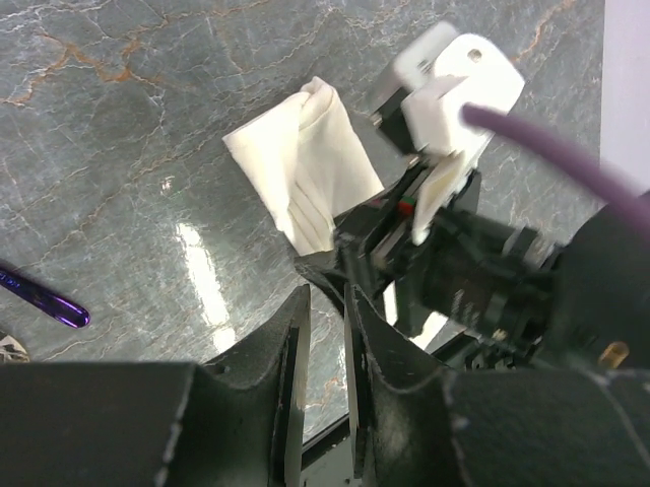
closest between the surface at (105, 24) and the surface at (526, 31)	The surface at (105, 24).
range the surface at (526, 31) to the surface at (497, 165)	15.1 cm.
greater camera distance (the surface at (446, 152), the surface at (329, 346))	The surface at (329, 346).
